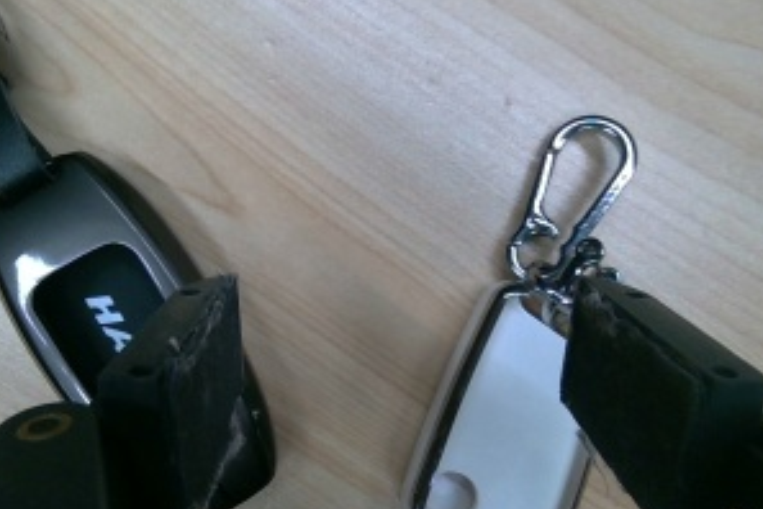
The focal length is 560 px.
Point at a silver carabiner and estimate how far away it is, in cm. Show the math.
Location: (538, 273)
Edges: (530, 281), (611, 120)
Span in the image = sqrt((611 - 530)**2 + (281 - 120)**2) = 180 px
True span ~ 4.6 cm
Distance = focal length * true span / span in the image = 560 * 4.6 / 180 = 14.3 cm
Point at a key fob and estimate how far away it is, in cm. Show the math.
Location: (502, 458)
Edges: (436, 403), (587, 454)
Span in the image = sqrt((587 - 436)**2 + (454 - 403)**2) = 159 px
True span ~ 3.9 cm
Distance = focal length * true span / span in the image = 560 * 3.9 / 159 = 13.7 cm
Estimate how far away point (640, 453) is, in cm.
7.6
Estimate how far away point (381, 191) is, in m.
0.142
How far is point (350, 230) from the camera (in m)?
0.142
